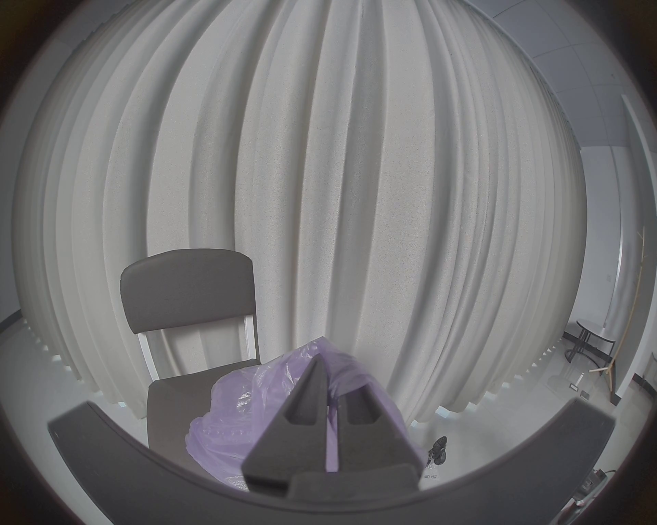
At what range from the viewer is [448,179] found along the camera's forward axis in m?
0.387

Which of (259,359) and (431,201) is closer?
(431,201)

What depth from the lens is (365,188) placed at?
390mm

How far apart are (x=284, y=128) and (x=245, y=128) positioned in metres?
0.185

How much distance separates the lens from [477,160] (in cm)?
34.6

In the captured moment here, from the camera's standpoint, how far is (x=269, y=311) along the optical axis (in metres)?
0.472

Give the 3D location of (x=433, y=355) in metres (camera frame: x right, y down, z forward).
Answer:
(0.329, 0.290, 0.469)

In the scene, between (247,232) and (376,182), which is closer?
(376,182)

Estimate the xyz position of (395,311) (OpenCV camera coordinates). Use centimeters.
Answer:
(17.8, 12.9, 44.6)

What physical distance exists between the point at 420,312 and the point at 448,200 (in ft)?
1.071

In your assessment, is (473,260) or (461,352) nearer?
(473,260)

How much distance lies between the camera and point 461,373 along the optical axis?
649 millimetres

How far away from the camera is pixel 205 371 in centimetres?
46.7

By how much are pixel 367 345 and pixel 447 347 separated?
27.0 cm

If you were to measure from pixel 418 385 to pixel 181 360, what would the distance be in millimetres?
854

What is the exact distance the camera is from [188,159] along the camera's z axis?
358 mm

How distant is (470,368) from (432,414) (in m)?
0.300

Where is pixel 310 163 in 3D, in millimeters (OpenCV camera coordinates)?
(-47, -256, 419)

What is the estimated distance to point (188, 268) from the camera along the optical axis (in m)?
0.396

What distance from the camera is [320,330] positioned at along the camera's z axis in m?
0.391

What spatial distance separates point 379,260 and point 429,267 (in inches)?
5.76
